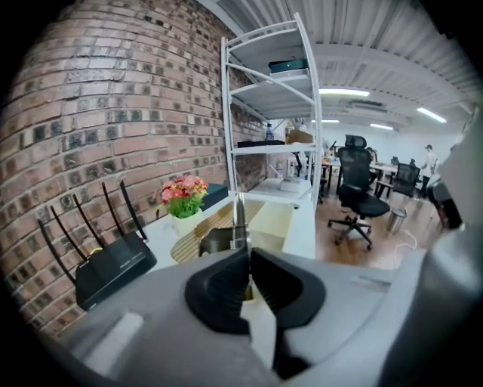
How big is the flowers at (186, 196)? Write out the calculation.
Actual span ≈ 11.7 cm
Endpoints: (163, 187), (202, 203)
Span in the image = √((202 − 163)² + (203 − 187)²) = 42 px
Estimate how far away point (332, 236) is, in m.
1.14
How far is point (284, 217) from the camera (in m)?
0.21
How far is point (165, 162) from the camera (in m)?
0.44
